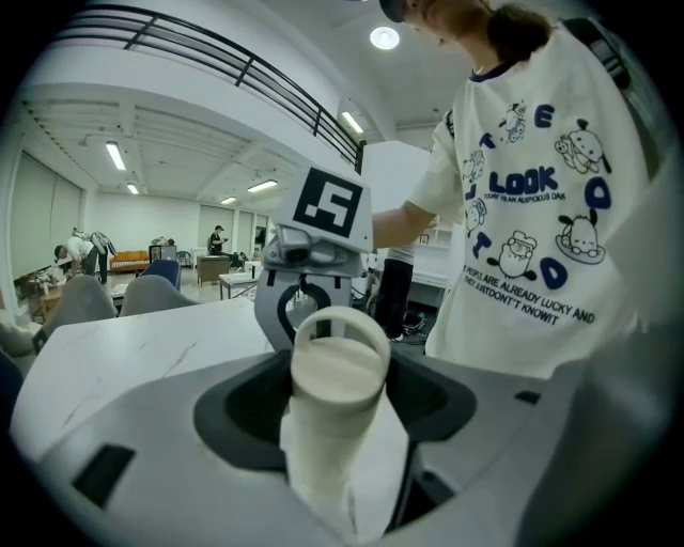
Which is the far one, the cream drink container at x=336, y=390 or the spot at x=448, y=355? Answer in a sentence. Depth comparison of the cream drink container at x=336, y=390 and the spot at x=448, y=355: the farther is the spot at x=448, y=355.
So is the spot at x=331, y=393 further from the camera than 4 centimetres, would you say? Yes
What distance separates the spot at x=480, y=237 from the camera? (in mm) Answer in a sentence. In camera coordinates, the spot at x=480, y=237 has a depth of 165 millimetres.
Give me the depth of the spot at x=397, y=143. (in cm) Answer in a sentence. The spot at x=397, y=143 appears at a camera distance of 298.5 centimetres.
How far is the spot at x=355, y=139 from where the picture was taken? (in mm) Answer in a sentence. Along the camera's viewing axis, the spot at x=355, y=139 is 3424 millimetres out.
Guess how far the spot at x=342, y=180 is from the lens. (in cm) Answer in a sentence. The estimated depth of the spot at x=342, y=180 from the camera is 13.4 centimetres.
